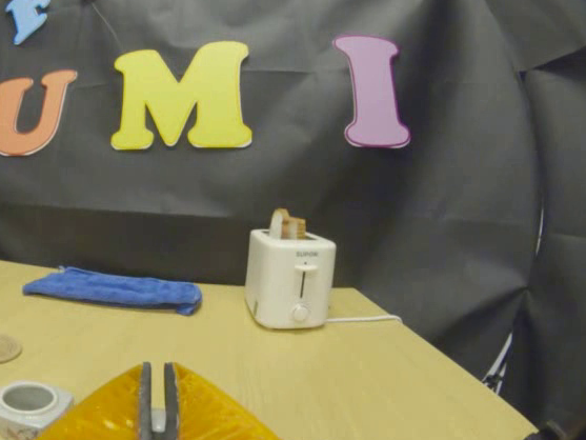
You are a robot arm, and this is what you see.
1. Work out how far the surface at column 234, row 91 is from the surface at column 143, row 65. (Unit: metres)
Straight line: 0.271 m.
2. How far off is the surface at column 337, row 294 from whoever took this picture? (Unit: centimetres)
Close to 76.2 cm.
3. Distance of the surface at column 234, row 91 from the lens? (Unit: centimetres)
73.8 cm from the camera.
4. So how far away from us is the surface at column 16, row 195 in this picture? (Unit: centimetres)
The depth is 69.4 cm.
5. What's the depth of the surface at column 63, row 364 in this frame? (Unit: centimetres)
The depth is 29.7 cm.
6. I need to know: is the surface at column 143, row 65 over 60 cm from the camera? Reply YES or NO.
YES
